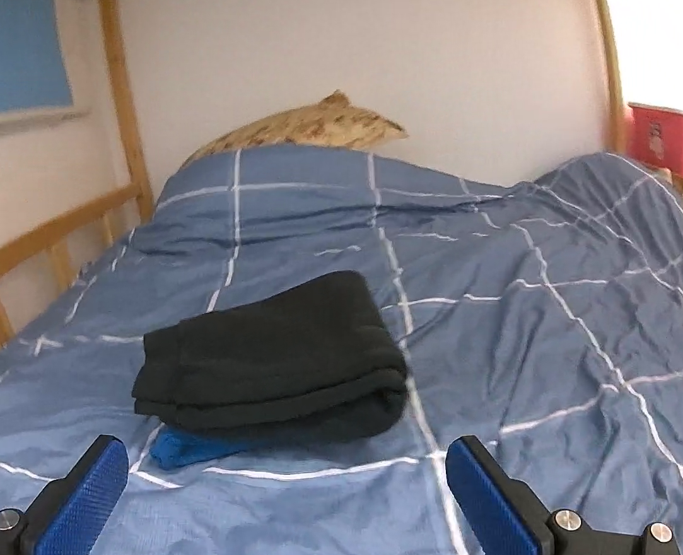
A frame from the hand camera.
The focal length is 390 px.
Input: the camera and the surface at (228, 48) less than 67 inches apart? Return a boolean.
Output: true
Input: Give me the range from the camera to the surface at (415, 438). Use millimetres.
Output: approx. 375 millimetres
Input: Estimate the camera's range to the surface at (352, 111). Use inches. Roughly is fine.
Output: approx. 40 inches
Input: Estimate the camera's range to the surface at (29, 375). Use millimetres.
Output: approx. 454 millimetres
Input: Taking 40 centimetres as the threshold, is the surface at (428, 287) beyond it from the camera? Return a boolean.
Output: true
